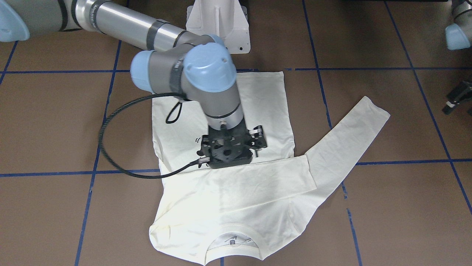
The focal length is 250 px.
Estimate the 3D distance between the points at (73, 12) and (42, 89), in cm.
47.9
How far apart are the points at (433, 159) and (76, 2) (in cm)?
116.0
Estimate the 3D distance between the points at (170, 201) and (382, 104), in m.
0.844
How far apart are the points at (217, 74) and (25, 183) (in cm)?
77.6
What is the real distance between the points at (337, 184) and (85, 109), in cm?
89.9
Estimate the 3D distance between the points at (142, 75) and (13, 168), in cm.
68.5
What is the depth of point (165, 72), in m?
0.426
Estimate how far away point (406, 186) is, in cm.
84.1
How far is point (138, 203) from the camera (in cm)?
77.7
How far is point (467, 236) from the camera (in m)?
0.780
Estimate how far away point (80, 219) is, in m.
0.750
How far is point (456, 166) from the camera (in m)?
0.879
